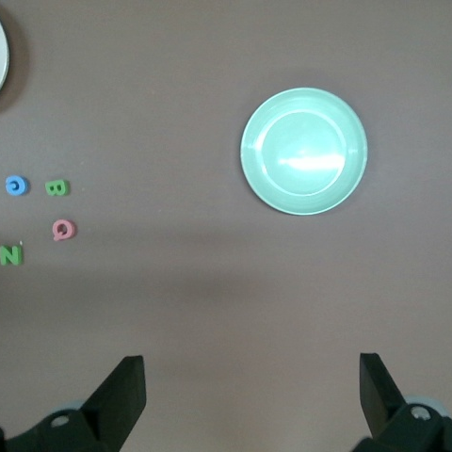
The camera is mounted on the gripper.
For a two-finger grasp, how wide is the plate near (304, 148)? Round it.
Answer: 8 inches
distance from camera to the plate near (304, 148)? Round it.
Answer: 23 inches
